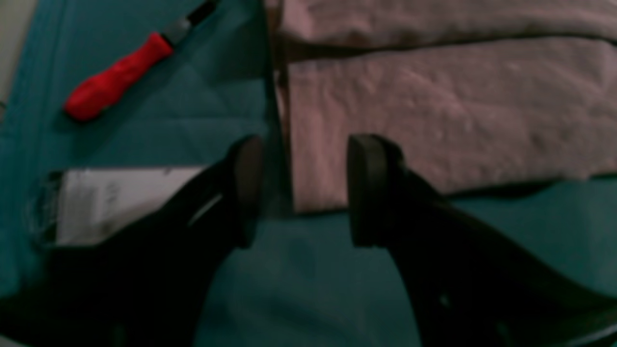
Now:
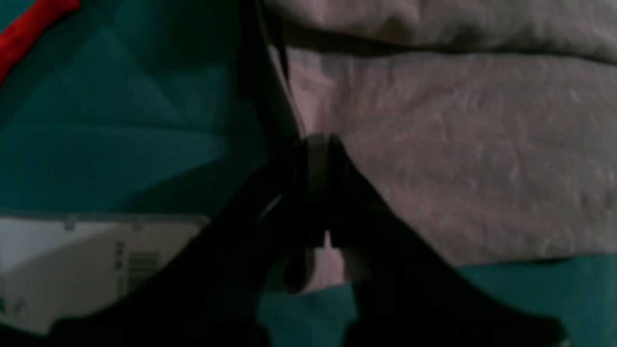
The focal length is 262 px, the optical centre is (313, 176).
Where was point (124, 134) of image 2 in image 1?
[195, 123]
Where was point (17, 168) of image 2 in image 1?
[134, 147]
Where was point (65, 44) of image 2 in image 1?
[164, 75]
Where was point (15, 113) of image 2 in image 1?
[135, 115]
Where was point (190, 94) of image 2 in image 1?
[234, 96]
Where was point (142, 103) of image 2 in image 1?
[206, 104]
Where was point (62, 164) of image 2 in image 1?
[159, 143]
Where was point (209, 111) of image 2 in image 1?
[245, 105]
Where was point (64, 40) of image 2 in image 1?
[164, 73]
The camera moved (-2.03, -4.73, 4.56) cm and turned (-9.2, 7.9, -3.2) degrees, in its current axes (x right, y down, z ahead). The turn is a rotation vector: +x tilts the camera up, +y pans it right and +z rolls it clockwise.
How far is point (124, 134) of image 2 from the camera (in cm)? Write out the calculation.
Match in image 1: (195, 123)
Lens distortion: small
Corrected for the turn = (195, 123) rotated by (9.2, -7.9, 3.2) degrees = (145, 62)
Shift in y = 62 - 134 = -72 px
Pixels from centre = 62 - 176 = -114 px
Depth = (focal length * move down - pixels from centre * move ahead) / shift = (262 * (-4.73) - (-114) * 4.56) / (-72) = (-1239.26 - (-519.84)) / (-72) = -719.42 / (-72) = 10.0 cm
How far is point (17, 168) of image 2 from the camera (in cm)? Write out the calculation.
Match in image 1: (134, 147)
Lens distortion: too large to triangulate
Estimated depth ≈ 9.8 cm
